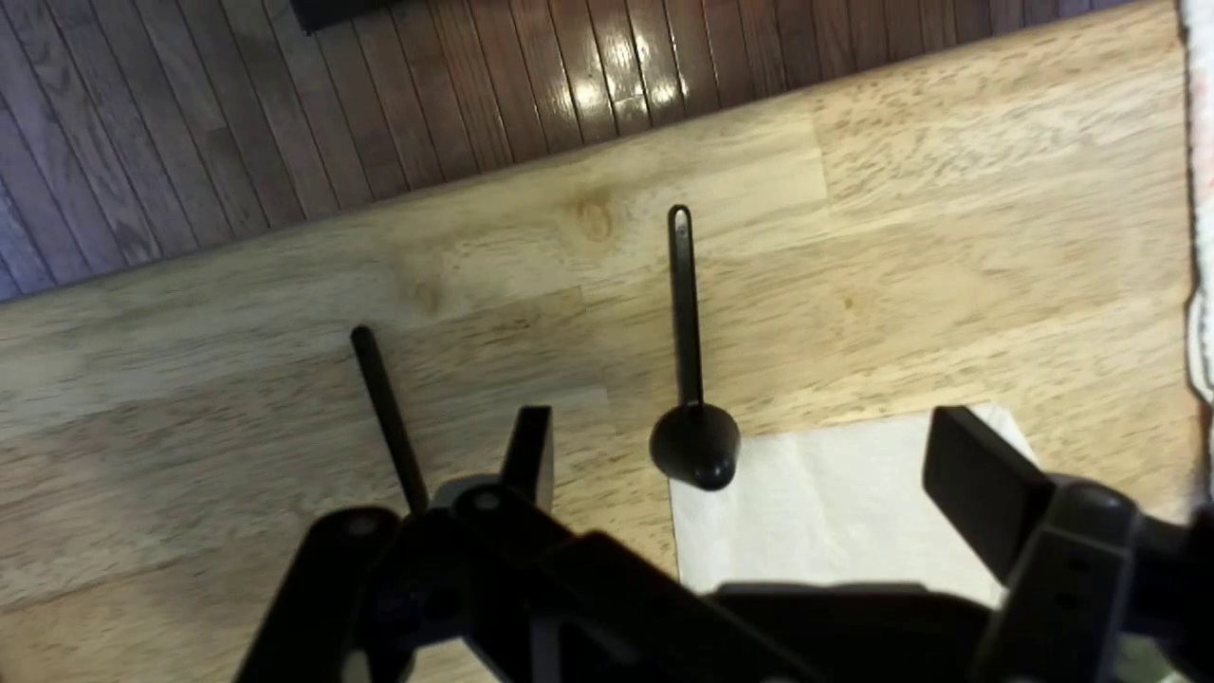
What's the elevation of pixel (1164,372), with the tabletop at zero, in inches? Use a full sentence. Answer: Pixel (1164,372) is 0.0 in above the tabletop.
